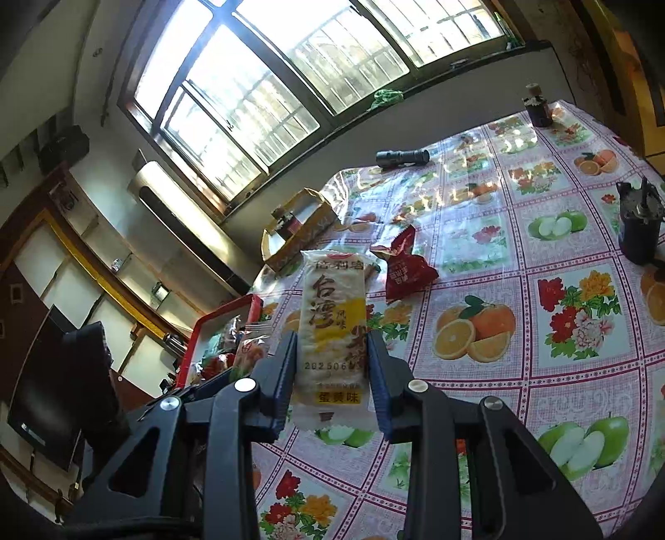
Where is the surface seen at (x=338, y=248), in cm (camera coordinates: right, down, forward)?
(1.7, -4.7, 46.9)

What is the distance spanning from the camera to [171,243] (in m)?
2.001

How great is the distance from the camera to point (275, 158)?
1.764 m

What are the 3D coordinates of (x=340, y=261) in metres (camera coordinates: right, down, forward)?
(0.005, -0.006, 0.123)

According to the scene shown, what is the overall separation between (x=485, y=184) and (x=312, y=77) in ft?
4.555

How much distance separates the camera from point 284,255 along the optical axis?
0.525 metres

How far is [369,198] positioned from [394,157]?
16.6cm

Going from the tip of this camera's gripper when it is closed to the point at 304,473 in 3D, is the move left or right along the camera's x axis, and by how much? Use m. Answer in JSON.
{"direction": "left", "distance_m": 0.029}

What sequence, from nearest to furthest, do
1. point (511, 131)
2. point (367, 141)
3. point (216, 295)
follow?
point (511, 131) → point (367, 141) → point (216, 295)

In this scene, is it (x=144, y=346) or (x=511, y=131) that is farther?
(x=144, y=346)

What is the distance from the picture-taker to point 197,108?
1.502m

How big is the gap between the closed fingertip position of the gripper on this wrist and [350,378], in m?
0.032

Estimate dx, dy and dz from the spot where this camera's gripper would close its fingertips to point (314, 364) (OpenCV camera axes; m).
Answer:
(-0.007, 0.001, -0.027)

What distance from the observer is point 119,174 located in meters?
1.601

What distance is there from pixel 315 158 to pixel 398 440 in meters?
1.531

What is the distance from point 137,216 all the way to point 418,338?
2399mm

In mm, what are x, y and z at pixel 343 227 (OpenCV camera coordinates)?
(27, -93, 508)

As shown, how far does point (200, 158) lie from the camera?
1.918 meters

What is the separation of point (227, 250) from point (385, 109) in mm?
1597

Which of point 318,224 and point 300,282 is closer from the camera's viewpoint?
point 300,282

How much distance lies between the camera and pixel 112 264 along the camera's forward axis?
4.936 feet

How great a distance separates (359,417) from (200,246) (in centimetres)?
207.8

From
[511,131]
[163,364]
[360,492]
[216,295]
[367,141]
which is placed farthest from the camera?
[216,295]

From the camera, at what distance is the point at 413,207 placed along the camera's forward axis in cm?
44.3

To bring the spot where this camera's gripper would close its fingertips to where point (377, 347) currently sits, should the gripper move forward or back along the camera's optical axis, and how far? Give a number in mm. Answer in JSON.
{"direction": "back", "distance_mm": 31}

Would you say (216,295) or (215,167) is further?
(216,295)

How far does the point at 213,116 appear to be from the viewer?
1.443 metres
